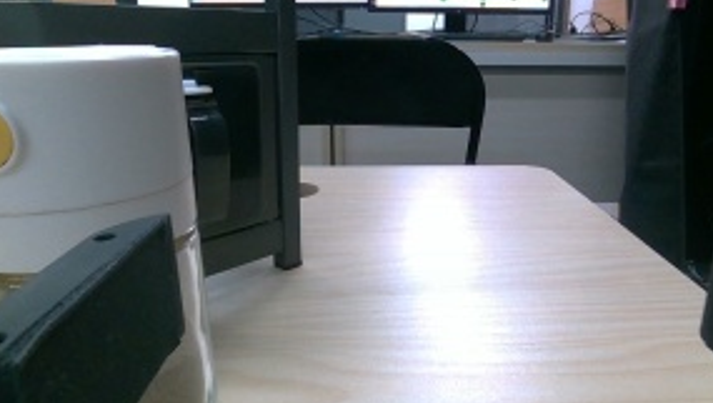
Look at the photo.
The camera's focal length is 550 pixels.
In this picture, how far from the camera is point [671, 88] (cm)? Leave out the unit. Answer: 117.2
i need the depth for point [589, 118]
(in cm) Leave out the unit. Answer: 157.2
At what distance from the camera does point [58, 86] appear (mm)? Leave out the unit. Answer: 117
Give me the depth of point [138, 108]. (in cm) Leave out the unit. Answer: 12.8
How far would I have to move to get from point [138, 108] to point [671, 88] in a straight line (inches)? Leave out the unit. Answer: 51.6
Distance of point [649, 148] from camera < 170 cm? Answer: Yes.
